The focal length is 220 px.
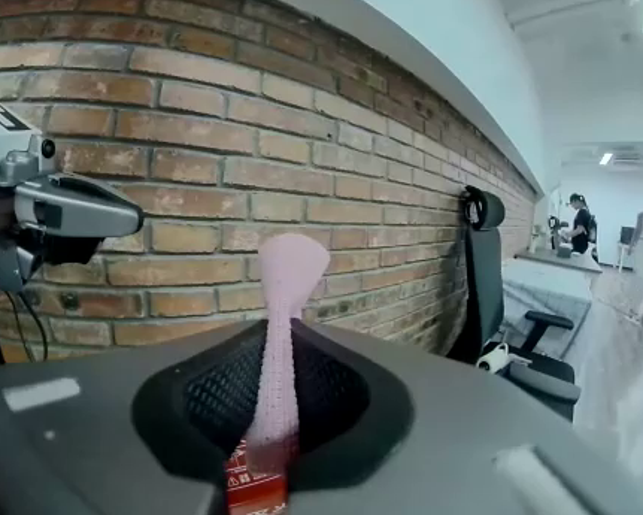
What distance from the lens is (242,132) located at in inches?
13.64

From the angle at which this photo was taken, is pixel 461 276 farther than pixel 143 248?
Yes

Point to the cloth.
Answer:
(290, 284)

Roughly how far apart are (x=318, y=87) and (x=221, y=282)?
46.6 cm

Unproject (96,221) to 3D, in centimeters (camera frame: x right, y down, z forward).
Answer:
(-17.0, -1.9, 11.9)

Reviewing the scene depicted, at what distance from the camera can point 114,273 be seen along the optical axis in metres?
0.281

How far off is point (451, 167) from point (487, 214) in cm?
22.7

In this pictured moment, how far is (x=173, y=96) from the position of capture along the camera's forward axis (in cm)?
26.0

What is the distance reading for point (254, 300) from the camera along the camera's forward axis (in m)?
0.447

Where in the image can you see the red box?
(251, 497)

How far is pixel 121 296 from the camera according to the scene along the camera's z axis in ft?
0.972

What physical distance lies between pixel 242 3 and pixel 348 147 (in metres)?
0.404

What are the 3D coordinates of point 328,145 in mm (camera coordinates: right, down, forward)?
(23, -247, 463)

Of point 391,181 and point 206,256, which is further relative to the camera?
point 391,181

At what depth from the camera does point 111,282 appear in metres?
0.281

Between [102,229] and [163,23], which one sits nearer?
[102,229]

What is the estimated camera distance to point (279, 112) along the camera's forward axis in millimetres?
378

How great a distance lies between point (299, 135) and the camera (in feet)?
1.363

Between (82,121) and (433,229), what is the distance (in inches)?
39.00
